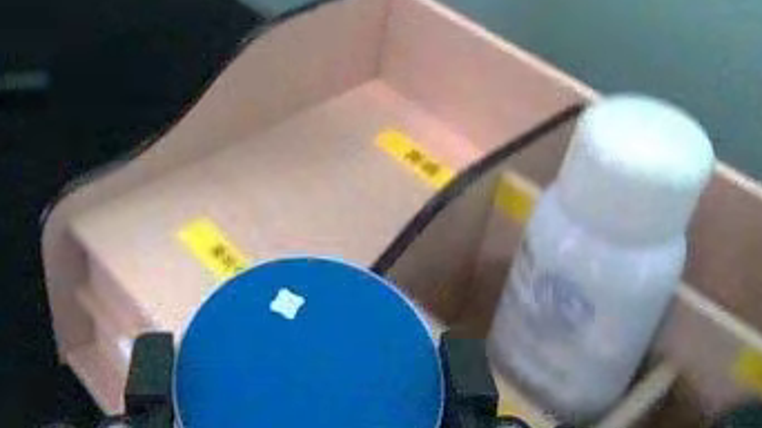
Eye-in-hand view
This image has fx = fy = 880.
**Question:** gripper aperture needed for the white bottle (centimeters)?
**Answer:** 4.2

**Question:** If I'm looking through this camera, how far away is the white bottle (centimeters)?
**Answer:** 23.6

